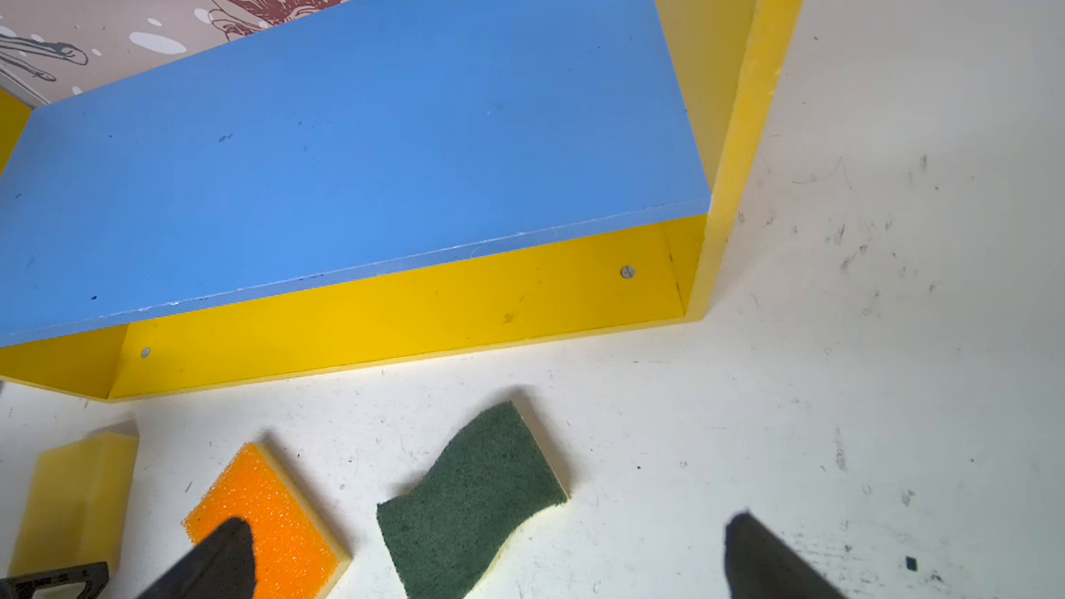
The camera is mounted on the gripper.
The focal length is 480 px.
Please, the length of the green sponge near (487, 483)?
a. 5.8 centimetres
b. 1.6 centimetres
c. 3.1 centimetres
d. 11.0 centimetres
d
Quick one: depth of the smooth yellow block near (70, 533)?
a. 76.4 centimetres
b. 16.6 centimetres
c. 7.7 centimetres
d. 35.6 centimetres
d
